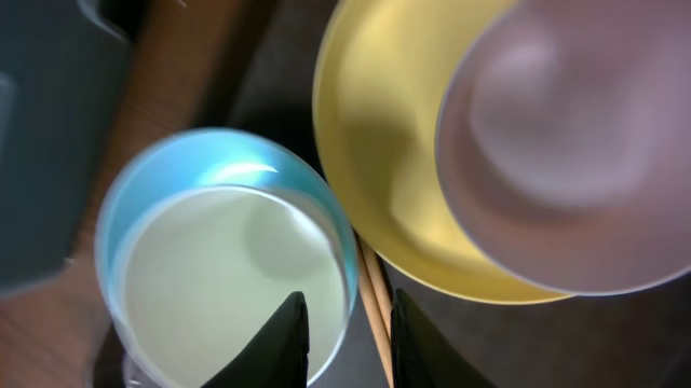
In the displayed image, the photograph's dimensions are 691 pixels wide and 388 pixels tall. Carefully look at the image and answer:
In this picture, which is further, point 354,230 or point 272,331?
point 354,230

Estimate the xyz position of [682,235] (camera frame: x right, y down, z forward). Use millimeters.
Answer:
(135, 17, 137)

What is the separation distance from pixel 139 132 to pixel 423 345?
0.203 m

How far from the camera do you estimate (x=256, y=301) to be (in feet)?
0.607

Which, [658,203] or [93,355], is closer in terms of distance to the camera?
[658,203]

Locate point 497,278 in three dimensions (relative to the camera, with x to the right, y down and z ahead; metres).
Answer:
(0.077, 0.043, 0.174)

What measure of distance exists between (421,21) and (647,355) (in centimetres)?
21.2

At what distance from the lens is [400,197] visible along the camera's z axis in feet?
0.607

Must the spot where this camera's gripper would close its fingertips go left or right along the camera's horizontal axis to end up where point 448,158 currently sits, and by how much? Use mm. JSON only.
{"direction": "right", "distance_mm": 53}

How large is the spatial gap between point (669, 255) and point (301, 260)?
160 millimetres

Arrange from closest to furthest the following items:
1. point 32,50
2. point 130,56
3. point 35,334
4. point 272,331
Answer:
point 272,331, point 32,50, point 130,56, point 35,334

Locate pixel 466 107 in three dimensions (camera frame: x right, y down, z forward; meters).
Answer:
(0.064, -0.044, 0.180)

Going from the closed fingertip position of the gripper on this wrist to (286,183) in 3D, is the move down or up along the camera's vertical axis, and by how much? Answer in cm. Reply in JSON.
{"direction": "up", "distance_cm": 3.9}

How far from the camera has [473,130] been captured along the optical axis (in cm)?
18.2

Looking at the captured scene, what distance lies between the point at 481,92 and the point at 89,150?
0.219 m

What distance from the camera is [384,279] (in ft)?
0.640

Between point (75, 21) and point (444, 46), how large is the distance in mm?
176

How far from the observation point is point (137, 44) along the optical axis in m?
0.198

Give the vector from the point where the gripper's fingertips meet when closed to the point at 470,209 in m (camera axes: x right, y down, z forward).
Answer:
(0.062, -0.027, 0.074)

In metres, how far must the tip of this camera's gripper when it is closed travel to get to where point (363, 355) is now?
0.124

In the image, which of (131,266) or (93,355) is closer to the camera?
(131,266)

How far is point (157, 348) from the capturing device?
160 mm

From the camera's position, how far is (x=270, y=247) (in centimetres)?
19.0

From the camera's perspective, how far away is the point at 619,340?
0.186 meters

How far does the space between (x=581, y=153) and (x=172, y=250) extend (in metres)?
0.211

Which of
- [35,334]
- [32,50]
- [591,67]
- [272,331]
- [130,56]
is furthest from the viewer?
[35,334]

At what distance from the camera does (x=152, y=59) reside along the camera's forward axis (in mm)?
198
